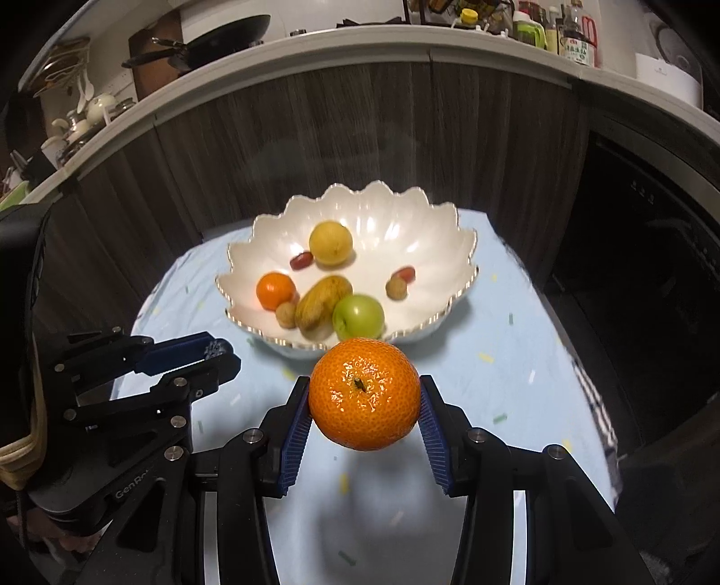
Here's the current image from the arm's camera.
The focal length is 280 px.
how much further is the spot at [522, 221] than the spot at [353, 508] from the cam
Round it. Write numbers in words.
Nineteen inches
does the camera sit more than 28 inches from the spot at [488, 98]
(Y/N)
N
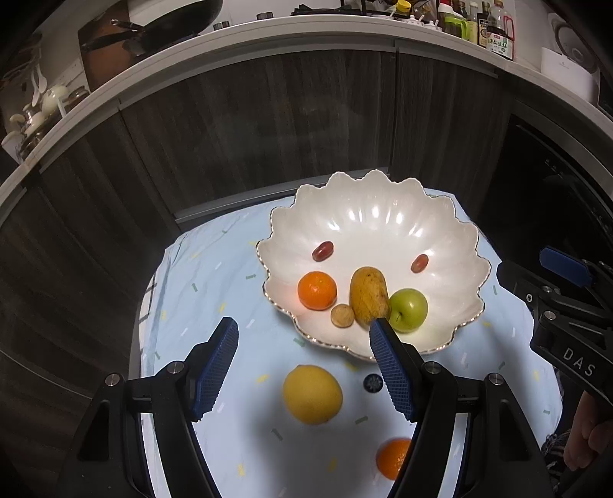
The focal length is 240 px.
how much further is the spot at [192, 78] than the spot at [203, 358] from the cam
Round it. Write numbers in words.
Nine inches
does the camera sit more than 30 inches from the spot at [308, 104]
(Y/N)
N
